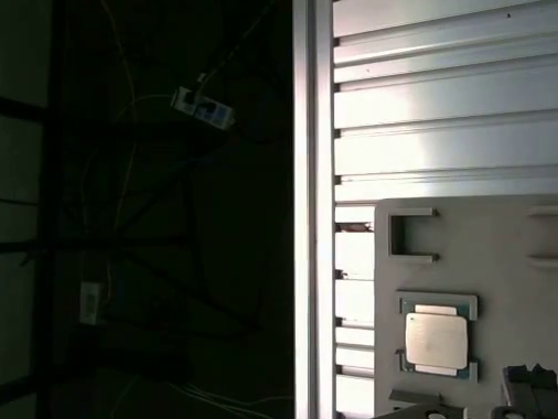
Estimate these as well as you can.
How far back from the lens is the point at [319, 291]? 0.32 m
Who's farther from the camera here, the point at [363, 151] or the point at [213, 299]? the point at [213, 299]
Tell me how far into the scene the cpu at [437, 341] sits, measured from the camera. 0.27 m
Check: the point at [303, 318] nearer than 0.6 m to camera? yes
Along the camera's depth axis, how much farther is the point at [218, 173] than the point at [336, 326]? 0.93 m
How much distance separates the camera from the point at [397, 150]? 0.30 m
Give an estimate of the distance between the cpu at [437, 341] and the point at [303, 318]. 0.09 m
